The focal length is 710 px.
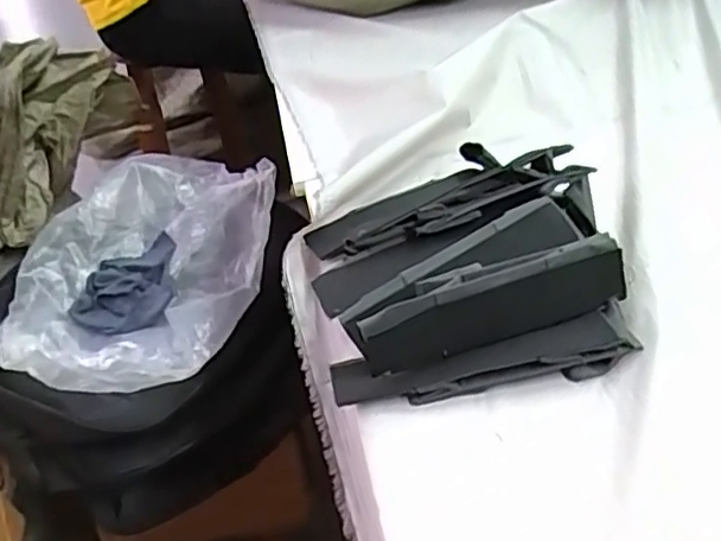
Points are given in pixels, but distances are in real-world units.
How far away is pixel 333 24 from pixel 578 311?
714mm

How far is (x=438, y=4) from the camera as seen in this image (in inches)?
40.84

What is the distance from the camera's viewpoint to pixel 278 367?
36.81 inches

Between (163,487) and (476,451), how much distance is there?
0.550 m

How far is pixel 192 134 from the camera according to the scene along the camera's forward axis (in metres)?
2.033

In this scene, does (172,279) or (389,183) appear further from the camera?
(172,279)

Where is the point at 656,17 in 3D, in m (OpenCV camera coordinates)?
(0.364, -0.312, 0.873)

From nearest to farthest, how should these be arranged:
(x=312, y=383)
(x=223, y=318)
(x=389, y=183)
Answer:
(x=312, y=383) → (x=389, y=183) → (x=223, y=318)

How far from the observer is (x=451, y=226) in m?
0.527

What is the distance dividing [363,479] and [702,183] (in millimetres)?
380

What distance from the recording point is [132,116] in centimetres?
128.5

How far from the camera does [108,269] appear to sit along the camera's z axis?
99.7 centimetres

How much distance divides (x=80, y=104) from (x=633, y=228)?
3.123ft

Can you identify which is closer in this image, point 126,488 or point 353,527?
point 353,527

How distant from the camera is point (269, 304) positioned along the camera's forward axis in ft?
3.155

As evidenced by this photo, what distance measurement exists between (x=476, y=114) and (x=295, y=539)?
70.6 centimetres

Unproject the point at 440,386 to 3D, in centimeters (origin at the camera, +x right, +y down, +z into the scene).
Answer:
(5.1, 7.3, 45.4)

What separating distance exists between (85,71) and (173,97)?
0.782 meters

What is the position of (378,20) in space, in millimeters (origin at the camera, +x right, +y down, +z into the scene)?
(27, -367, 1034)

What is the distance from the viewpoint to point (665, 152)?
638 millimetres

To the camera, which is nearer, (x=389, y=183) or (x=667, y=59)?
(x=389, y=183)

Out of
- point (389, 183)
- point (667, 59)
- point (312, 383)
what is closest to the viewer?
point (312, 383)

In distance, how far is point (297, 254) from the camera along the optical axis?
591 mm
